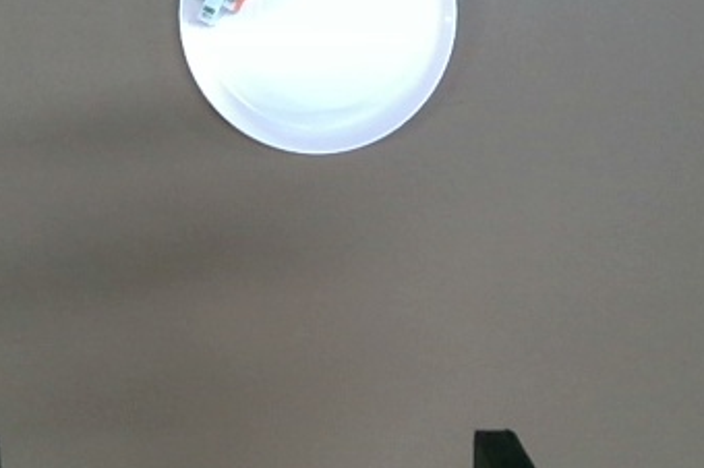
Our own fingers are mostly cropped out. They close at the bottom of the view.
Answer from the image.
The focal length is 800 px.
What is the full left/right, up/down, forward/back move of the jaws toward the plate at (334, 50)? I need it in m. Digits only. Count left and up and forward as positive.
(-0.045, 0.087, 0.402)
